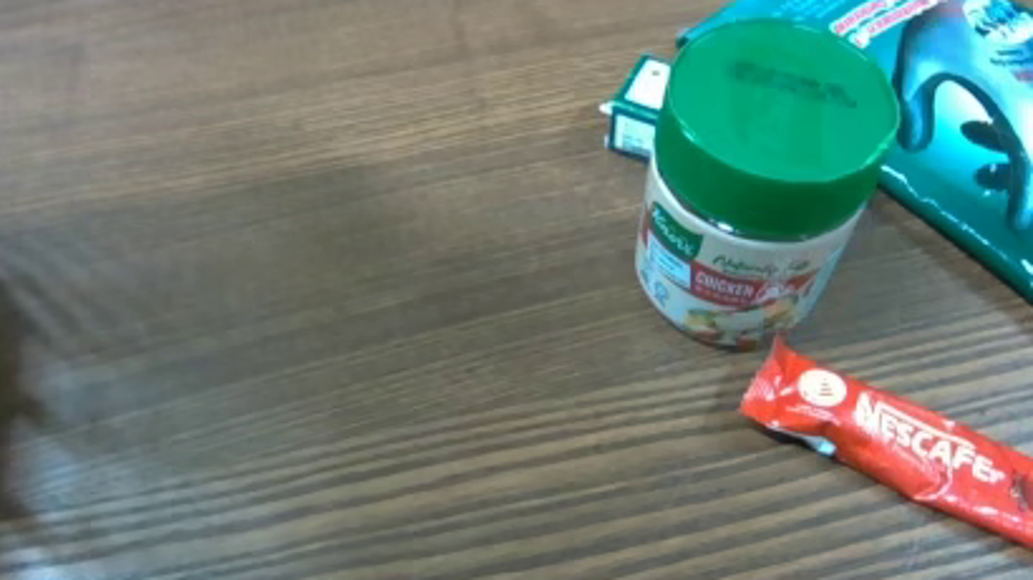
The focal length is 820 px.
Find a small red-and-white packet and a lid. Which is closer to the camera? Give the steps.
Small red-and-white packet: pixel (941, 465), depth ≈ 25.2 cm
Lid: pixel (779, 119), depth ≈ 22.3 cm
Comparison: 22.3 < 25.2
Closer: lid
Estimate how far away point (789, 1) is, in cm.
35.2
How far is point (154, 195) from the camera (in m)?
0.310
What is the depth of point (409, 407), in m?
0.269
